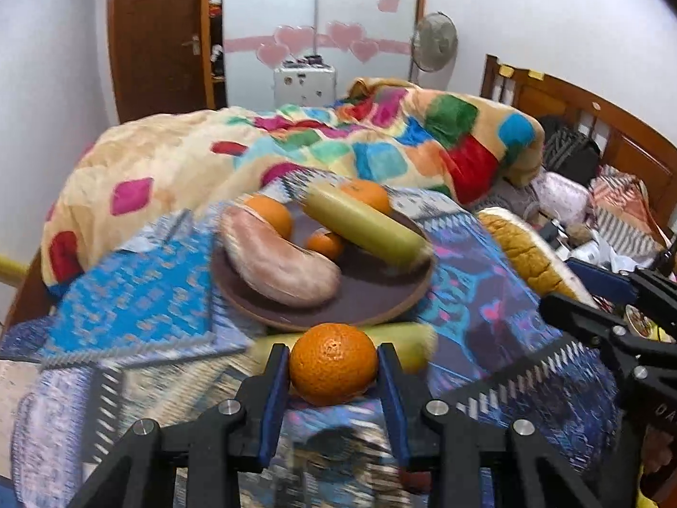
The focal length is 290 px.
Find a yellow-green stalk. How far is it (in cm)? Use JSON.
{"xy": [362, 230], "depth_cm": 22.7}
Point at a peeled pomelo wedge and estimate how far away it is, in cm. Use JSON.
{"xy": [276, 266], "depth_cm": 20.5}
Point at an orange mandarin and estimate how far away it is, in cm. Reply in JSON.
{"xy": [334, 364], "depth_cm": 10.4}
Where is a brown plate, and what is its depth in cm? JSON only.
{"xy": [362, 299], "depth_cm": 22.8}
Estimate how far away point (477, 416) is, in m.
0.158
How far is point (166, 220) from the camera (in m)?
0.394
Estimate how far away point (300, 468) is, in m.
0.139
